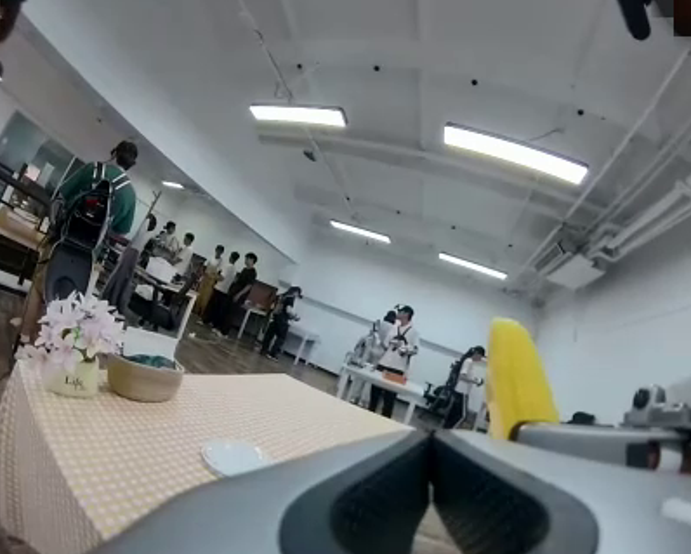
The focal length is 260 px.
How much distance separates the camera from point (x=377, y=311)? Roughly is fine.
5.4m

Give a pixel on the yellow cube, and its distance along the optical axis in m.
No yellow cube in this image

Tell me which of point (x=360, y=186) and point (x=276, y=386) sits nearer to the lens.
Point (x=276, y=386)

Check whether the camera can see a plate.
Yes

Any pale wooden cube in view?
No

